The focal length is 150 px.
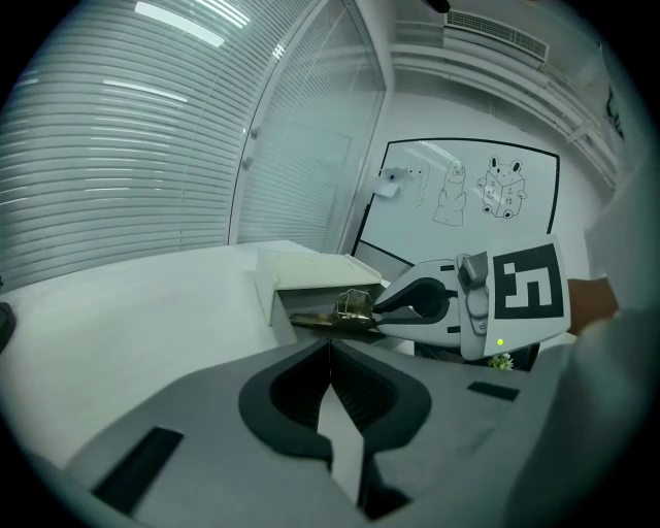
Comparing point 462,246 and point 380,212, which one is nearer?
point 462,246

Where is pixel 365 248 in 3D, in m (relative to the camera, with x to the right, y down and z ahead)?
(0.310, -0.136, 1.353)

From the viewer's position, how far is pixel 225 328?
0.200 metres

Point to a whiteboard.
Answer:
[474, 196]

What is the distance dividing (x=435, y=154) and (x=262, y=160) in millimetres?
1073

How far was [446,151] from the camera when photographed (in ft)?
2.457

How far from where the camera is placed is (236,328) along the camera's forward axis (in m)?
0.208

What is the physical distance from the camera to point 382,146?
48.35 inches

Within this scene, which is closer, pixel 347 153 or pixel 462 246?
pixel 462 246

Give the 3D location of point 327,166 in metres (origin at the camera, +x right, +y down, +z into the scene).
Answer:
(-0.018, -0.580, 0.845)

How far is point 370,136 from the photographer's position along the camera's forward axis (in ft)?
3.846

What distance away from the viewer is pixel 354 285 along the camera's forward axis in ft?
0.984

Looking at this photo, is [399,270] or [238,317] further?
[399,270]

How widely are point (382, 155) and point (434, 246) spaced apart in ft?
3.212

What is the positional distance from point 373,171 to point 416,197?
21.29 inches

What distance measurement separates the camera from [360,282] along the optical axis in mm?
311

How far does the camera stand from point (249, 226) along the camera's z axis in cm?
56.4

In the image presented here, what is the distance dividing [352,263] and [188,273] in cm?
40.4
